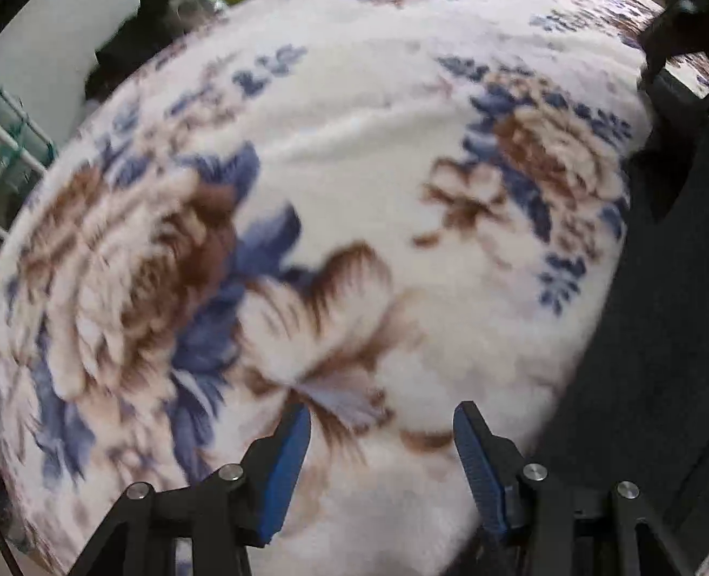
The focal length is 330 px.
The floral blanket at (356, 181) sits 197 millimetres from the camera.
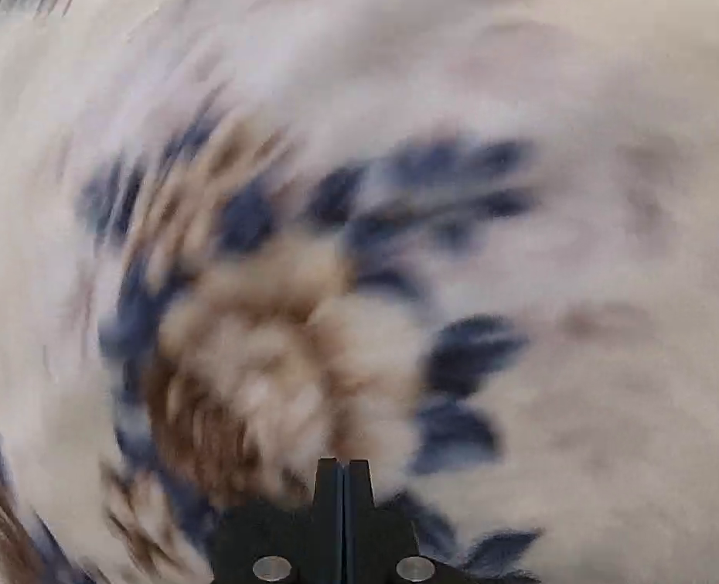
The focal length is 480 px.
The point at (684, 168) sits 117 millimetres from the camera.
